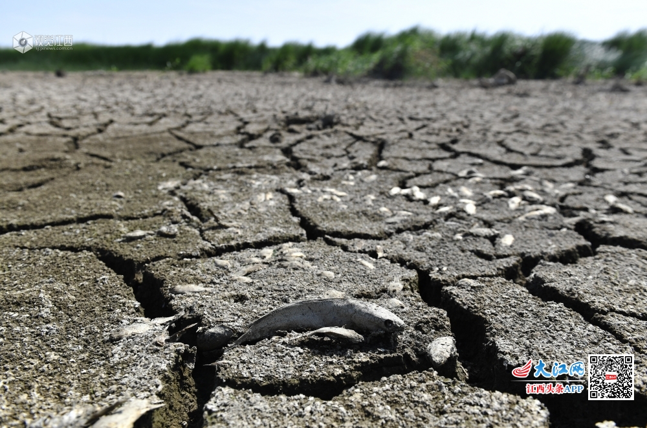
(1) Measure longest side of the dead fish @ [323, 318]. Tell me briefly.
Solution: A ruler laid along the dead fish @ [323, 318] would read about 10.5 cm.
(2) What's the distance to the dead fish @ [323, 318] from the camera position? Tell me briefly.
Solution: The distance from the camera to the dead fish @ [323, 318] is 39.1 cm.
